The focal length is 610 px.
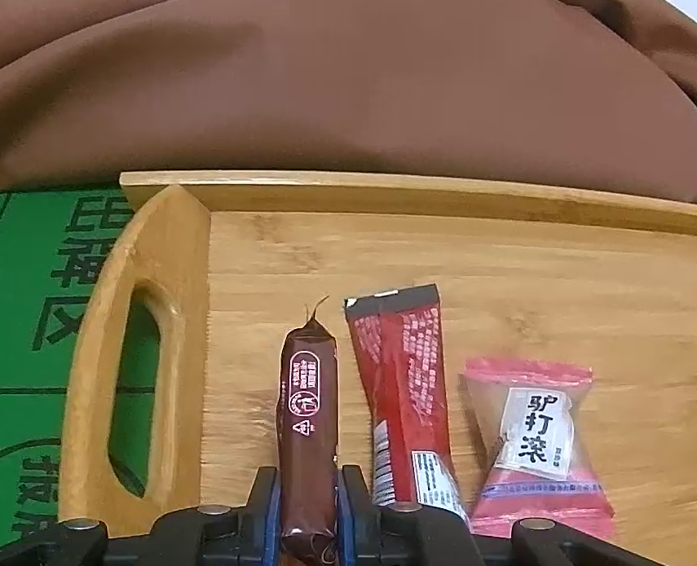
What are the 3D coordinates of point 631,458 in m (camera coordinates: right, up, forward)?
(0.105, -0.063, 0.201)

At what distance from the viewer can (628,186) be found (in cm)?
34.0

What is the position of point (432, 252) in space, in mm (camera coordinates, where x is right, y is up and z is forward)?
(38, 14, 277)

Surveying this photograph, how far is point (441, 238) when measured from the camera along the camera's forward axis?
285 millimetres

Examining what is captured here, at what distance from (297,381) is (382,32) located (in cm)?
25.5

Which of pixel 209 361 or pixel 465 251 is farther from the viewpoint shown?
pixel 465 251

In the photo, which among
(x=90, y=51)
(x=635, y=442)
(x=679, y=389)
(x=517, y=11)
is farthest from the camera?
(x=517, y=11)

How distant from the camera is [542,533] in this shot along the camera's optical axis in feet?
0.296

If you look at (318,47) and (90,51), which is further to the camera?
(318,47)

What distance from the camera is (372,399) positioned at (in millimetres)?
200

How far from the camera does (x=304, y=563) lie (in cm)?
13.1

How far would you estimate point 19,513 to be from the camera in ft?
0.544

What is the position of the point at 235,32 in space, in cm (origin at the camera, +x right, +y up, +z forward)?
(-5.7, 13.1, 29.5)

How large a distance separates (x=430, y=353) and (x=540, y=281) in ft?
0.301

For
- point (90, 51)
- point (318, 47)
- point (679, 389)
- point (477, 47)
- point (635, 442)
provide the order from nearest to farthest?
point (635, 442)
point (679, 389)
point (90, 51)
point (318, 47)
point (477, 47)

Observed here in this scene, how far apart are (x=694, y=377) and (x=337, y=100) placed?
221 millimetres

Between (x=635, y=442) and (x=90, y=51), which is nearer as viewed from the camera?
(x=635, y=442)

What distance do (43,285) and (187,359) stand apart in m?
0.094

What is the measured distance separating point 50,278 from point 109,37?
12.5 centimetres

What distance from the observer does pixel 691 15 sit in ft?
2.677

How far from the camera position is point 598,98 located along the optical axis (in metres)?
0.377

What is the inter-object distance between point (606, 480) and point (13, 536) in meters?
0.201

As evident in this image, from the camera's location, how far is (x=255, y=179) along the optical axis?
0.904ft
